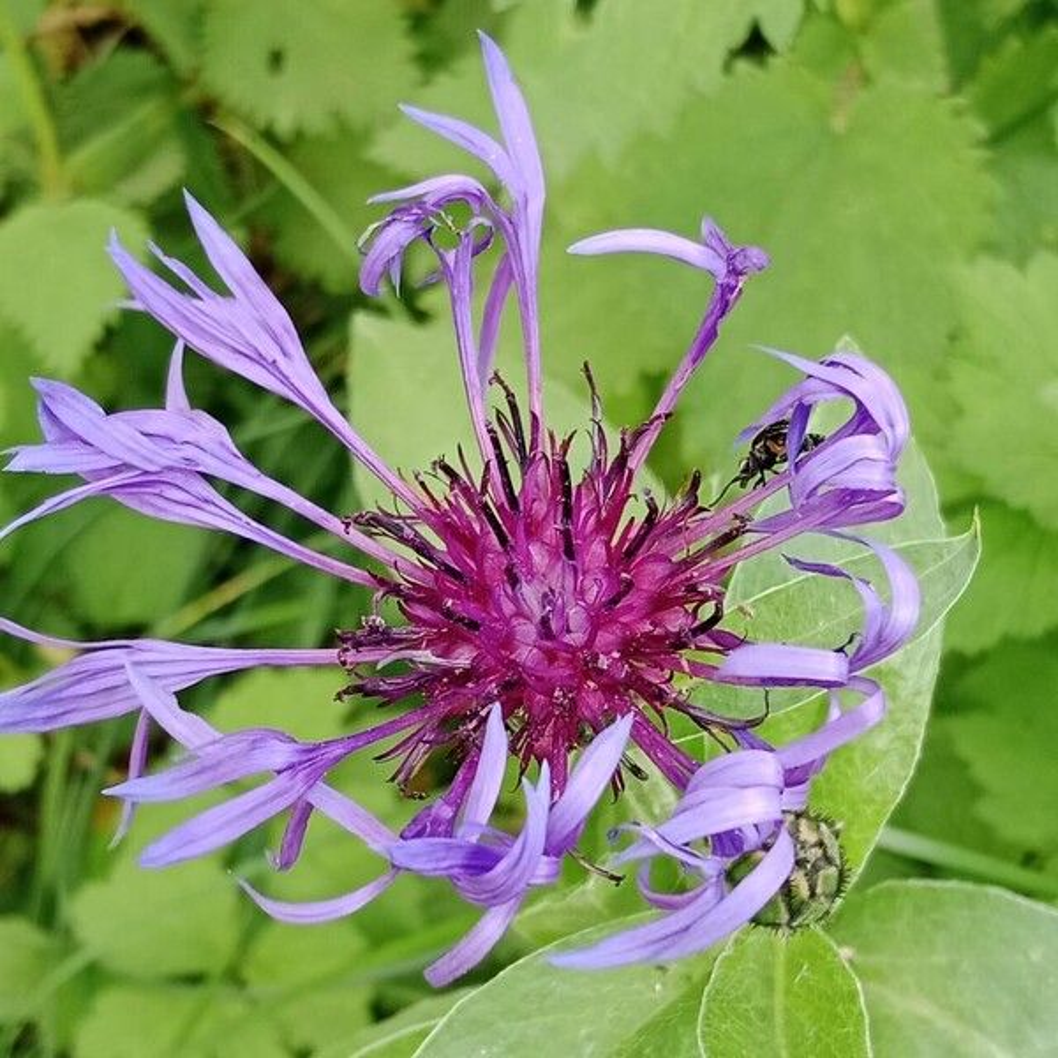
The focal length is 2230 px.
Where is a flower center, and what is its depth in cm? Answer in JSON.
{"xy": [540, 596], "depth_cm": 15.8}
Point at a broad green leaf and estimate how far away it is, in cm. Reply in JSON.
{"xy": [836, 600], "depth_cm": 16.0}
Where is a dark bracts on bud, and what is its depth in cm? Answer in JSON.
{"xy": [804, 875], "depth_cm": 15.3}
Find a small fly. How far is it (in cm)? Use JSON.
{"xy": [767, 455], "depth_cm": 16.2}
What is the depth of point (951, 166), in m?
0.219
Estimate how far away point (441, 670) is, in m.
0.156
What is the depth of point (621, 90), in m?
0.196
